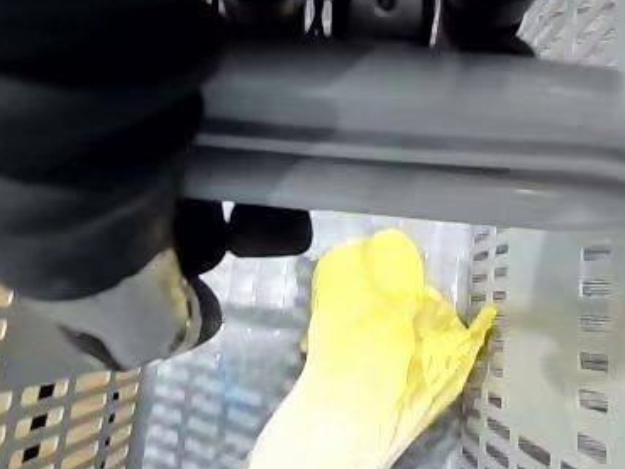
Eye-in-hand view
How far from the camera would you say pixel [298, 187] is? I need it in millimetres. roughly 83 millimetres
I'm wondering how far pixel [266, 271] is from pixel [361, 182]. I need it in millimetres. roughly 279 millimetres
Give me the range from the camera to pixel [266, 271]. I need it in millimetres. roughly 357 millimetres
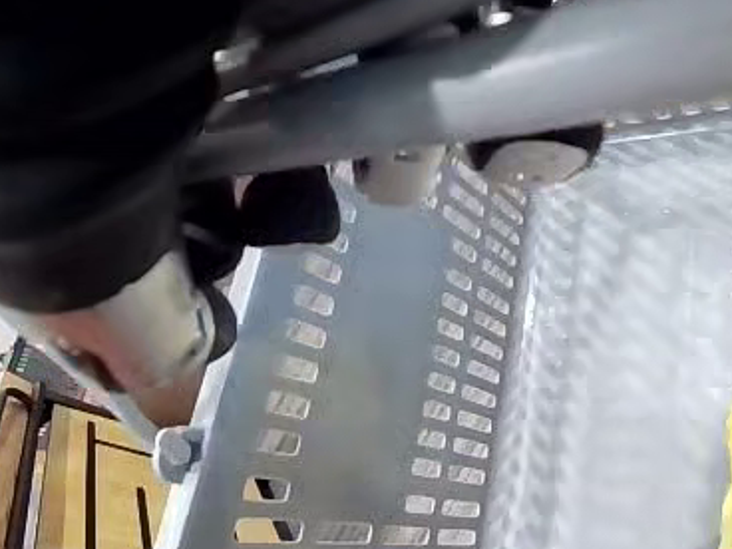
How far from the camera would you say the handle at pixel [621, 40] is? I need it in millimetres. roughly 61 millimetres
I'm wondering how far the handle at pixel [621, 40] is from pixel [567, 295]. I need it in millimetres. roughly 265 millimetres
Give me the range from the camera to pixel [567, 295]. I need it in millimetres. roughly 314 millimetres
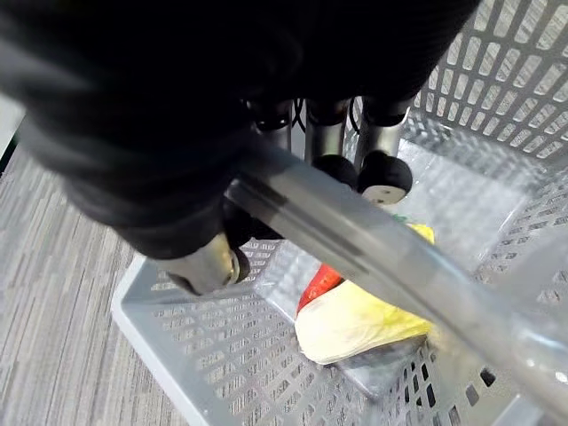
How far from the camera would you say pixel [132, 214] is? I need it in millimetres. roughly 62 millimetres
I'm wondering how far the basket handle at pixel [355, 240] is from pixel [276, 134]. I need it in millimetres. roughly 55 millimetres
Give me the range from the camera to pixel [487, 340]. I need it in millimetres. roughly 71 millimetres
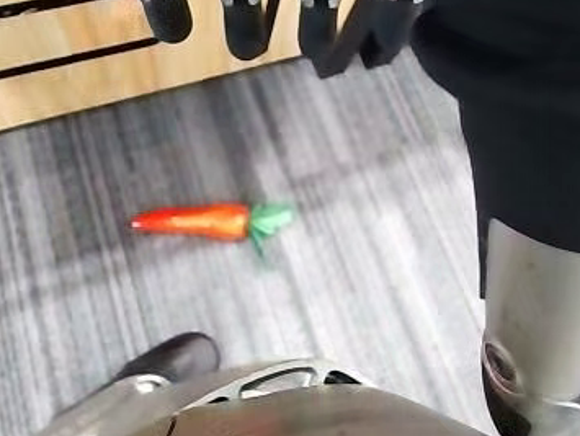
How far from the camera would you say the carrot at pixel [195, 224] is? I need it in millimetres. roughly 609 millimetres
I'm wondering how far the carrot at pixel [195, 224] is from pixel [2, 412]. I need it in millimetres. roughly 278 millimetres
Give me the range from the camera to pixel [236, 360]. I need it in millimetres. roughly 588 millimetres
